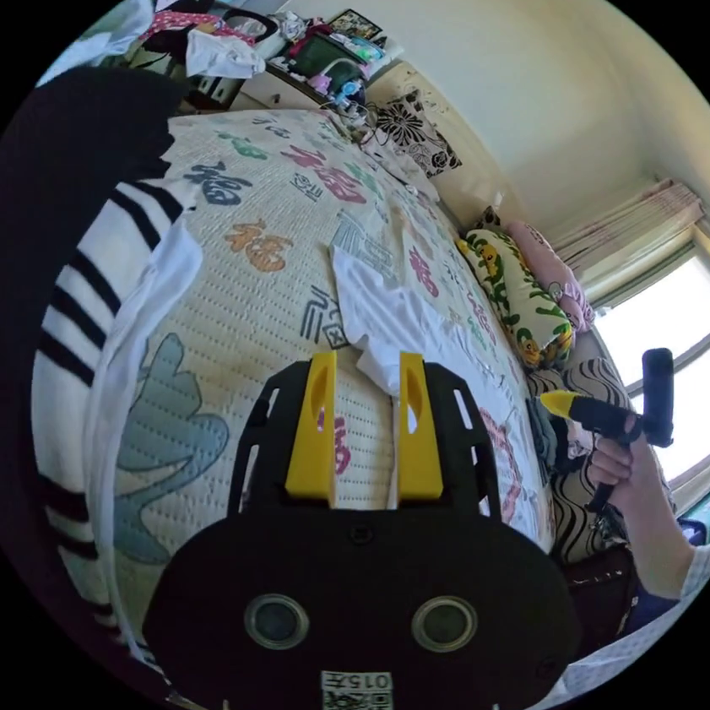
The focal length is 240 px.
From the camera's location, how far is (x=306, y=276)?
0.791 ft

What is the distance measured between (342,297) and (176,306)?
17.2 centimetres

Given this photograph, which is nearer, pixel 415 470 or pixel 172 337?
pixel 415 470

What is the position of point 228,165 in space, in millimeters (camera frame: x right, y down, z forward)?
(-174, -249, 227)

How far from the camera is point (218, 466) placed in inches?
4.85

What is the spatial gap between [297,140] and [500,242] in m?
1.289

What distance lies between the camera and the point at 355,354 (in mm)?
245

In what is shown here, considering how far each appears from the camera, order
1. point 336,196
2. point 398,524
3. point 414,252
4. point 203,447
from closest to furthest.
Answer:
1. point 398,524
2. point 203,447
3. point 336,196
4. point 414,252

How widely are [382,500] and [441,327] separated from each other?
1.154 feet

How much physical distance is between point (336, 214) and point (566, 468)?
3.937 feet

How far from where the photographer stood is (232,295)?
6.93 inches

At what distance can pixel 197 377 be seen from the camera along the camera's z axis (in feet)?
0.446

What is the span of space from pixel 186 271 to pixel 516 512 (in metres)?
0.653

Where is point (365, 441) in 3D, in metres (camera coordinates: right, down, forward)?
(0.010, 0.080, 0.212)

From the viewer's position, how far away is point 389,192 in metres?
0.702

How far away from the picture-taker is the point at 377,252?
0.393 meters

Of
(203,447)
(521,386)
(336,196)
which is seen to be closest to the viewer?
(203,447)

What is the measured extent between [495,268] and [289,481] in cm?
145.6

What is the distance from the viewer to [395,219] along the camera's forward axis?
0.553m

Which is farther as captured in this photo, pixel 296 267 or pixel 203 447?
pixel 296 267

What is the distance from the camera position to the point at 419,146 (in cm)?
109.0

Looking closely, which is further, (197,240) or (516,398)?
(516,398)

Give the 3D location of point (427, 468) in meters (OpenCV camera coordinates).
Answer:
(0.022, 0.035, 0.066)
